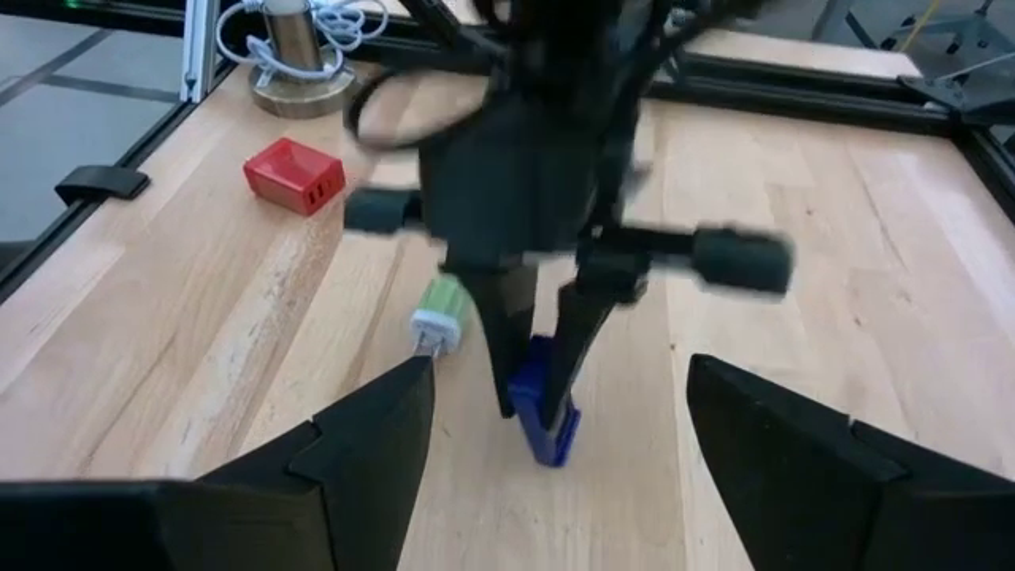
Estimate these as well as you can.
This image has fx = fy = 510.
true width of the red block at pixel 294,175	6.6 cm
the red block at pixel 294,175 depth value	37.1 cm
